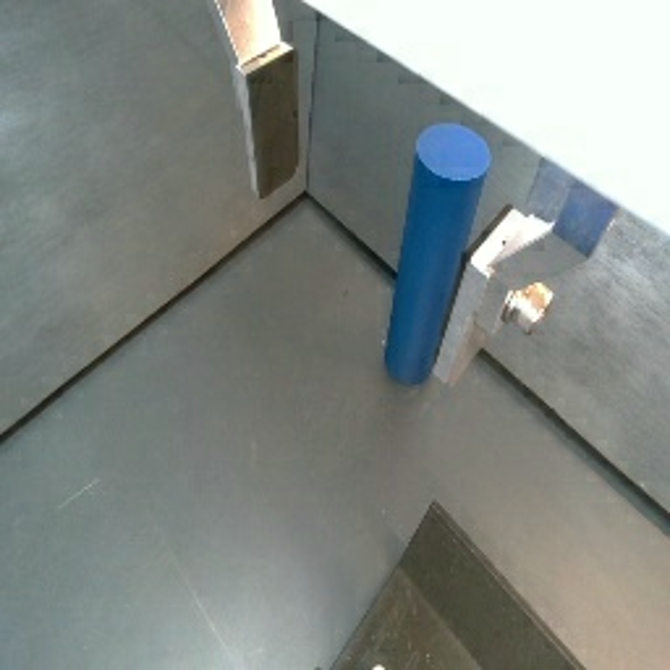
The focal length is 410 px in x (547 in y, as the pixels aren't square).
<question>What is the distance between point (663, 187) and point (24, 158), measured point to point, in inches? Tell me briefly.</question>
<answer>Estimated: 14.8 inches.</answer>
<question>Report the depth value at point (454, 27). Answer in inches. Tell me briefly.</question>
<answer>Point (454, 27) sits about 3.0 inches away.</answer>
<question>Say the depth of point (632, 566). Answer in inches. Tell me briefly.</question>
<answer>Depth: 10.6 inches.</answer>
<question>From this vantage point, how far off is point (663, 187), in inches? Tell me briefly.</question>
<answer>Estimated at 2.5 inches.</answer>
<question>please estimate depth for point (124, 142)
Answer in inches. Tell me briefly.</question>
<answer>Point (124, 142) sits about 13.3 inches away.</answer>
<question>From the camera's point of view, which is nearer: point (632, 595) or point (24, 158)? Tell me briefly.</question>
<answer>It's point (632, 595).</answer>
